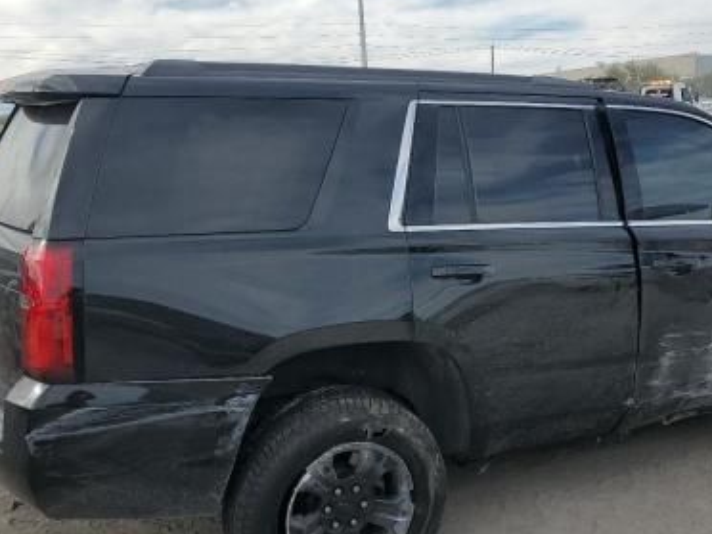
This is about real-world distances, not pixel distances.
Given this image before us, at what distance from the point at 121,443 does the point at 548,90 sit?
2.12 metres

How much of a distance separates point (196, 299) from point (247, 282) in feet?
0.57

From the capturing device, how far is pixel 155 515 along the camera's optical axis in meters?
3.00

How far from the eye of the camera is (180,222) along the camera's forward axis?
116 inches

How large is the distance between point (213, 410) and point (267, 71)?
120cm

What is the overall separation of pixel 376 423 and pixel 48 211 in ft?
4.18

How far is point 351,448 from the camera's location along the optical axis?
10.4ft

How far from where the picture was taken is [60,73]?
3043mm

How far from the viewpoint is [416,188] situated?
3282 millimetres

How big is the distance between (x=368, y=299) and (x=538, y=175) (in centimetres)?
95

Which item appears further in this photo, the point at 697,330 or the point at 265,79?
the point at 697,330

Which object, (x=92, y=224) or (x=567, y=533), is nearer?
(x=92, y=224)

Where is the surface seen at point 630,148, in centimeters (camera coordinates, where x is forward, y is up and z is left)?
(379, 51, -118)

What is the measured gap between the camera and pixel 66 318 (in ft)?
9.21

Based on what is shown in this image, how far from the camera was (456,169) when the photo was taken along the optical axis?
11.1 feet

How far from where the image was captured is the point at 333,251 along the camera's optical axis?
3.08 m

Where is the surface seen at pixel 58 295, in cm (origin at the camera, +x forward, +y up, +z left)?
(280, -9, 88)

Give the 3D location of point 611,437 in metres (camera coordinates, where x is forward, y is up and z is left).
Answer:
(4.09, -0.79, -1.19)

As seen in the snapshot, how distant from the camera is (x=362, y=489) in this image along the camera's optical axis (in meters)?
3.23

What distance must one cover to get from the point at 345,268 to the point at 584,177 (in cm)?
119
